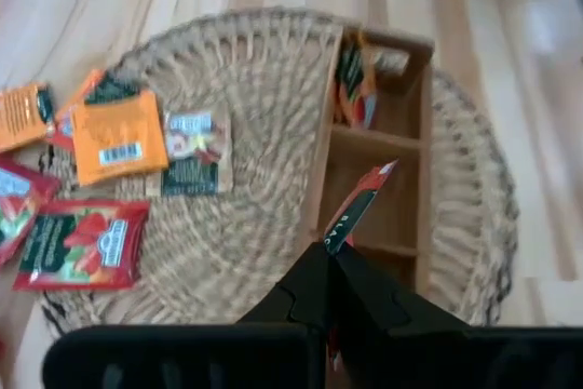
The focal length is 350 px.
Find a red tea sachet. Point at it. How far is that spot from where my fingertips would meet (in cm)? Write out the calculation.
Where the fingertips would meet: pixel (331, 259), depth ~ 11.0 cm
Red tea sachet: pixel (84, 238), depth ~ 24.3 cm
Ahead = object depth - fingertip depth = 24.3 - 11.0 = 13.3 cm
Right of the fingertips ~ -16.0 cm
Down from the fingertips ~ 0.9 cm
Distance = sqrt(ahead**2 + right**2 + down**2) = sqrt(13.3**2 + (-16.0)**2 + 0.9**2) = 20.8 cm
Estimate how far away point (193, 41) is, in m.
0.33
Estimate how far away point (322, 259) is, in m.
0.09
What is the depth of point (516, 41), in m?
0.36
